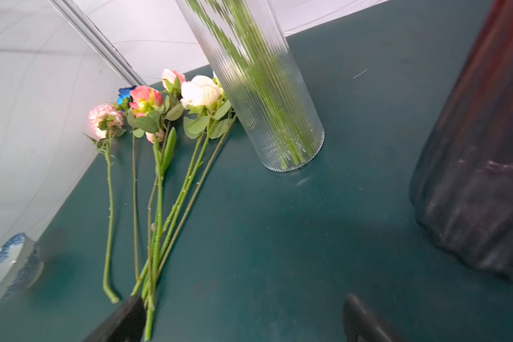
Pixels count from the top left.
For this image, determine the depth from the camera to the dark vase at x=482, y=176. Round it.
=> 12 cm.
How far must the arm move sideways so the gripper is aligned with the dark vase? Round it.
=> Right 13 cm.
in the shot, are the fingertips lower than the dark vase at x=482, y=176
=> Yes.
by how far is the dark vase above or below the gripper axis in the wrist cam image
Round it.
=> Up 4 cm.
